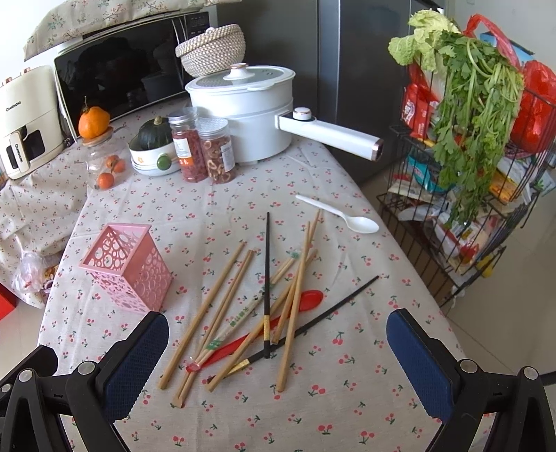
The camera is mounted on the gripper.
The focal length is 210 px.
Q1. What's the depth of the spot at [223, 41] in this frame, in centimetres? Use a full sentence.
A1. Seen from the camera, the spot at [223, 41] lies at a depth of 45.3 cm.

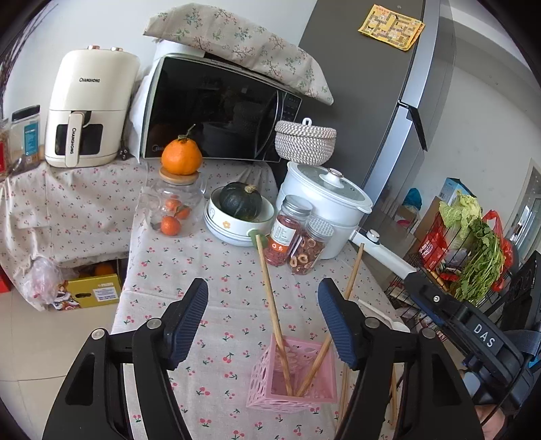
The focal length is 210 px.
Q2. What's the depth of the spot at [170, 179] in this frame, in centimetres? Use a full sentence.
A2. Seen from the camera, the spot at [170, 179] lies at a depth of 36.2 cm.

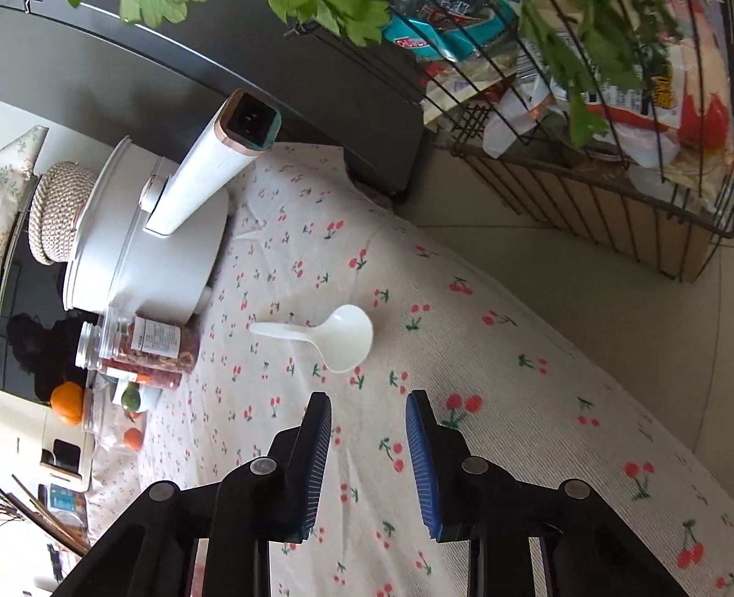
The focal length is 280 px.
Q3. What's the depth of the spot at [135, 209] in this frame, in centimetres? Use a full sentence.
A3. Seen from the camera, the spot at [135, 209] lies at a depth of 28.9 cm.

